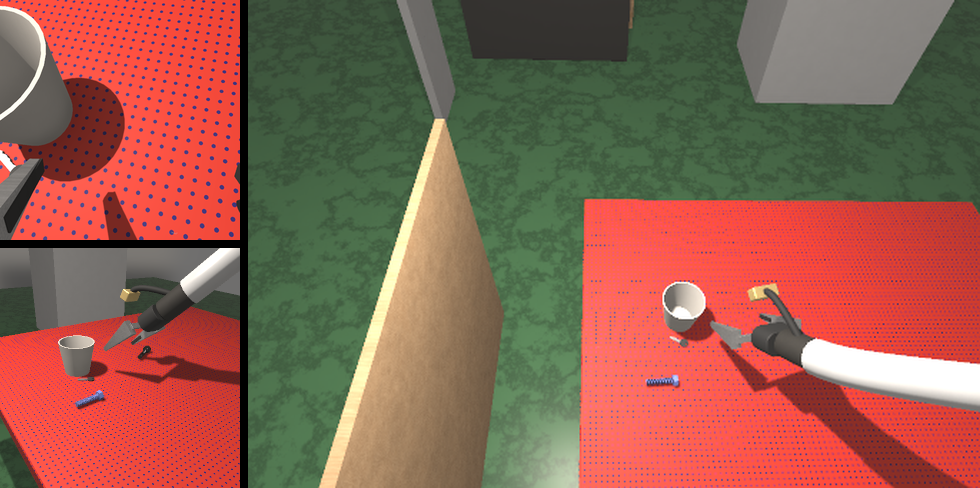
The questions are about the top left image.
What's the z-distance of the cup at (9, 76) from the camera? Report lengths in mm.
195
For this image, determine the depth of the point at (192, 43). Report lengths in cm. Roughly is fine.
21
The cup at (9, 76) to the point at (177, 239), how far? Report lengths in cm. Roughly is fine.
19
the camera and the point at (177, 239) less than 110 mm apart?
no
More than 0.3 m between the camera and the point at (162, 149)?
no
